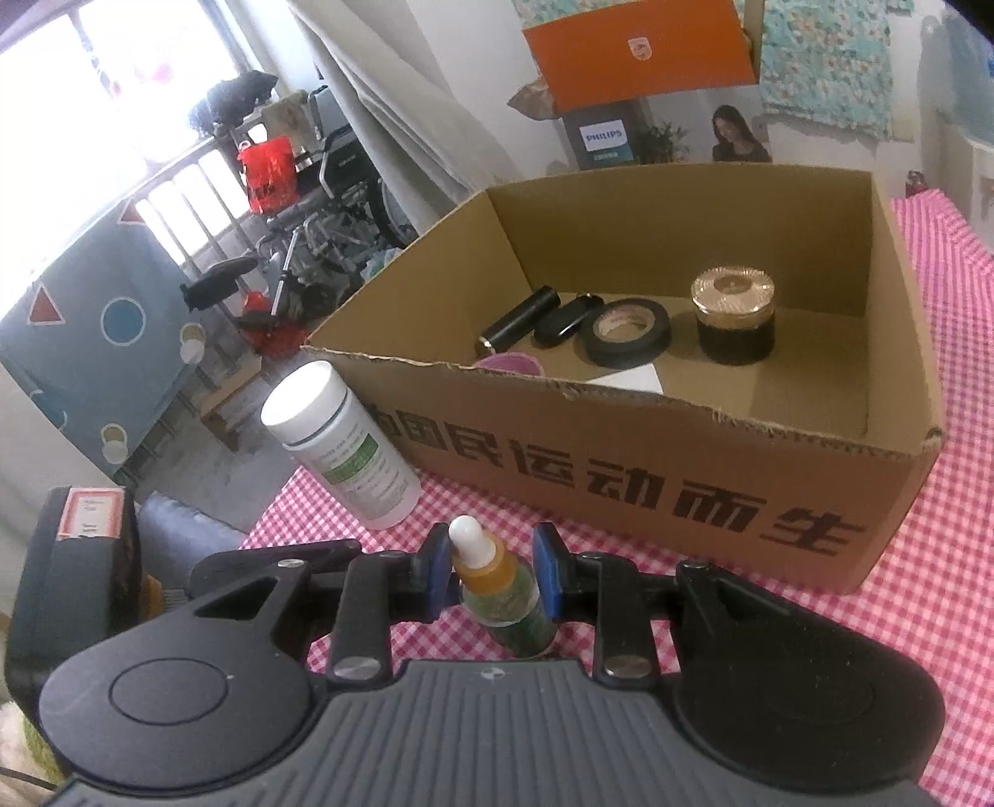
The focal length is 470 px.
<question>With a barrier placed midway between the black tape roll at (612, 346) and the white canister at (312, 413), which side of it in the image, left or right, would the arm reach to grab the white canister at (312, 413)?</question>
<answer>left</answer>
<question>If the black tape roll at (612, 346) and the white canister at (312, 413) got mixed up and traded places, where would the white canister at (312, 413) sit relative to the black tape roll at (612, 346) afterward, left or right?</question>
<answer>right</answer>
<question>Would panning the wrist camera slightly left bring the cardboard box at (788, 466) nearer the image centre?</question>
<answer>no</answer>
<question>Which way should the cardboard box at (788, 466) slide to get farther from the centre of the photo, left or right?</question>
<answer>right</answer>
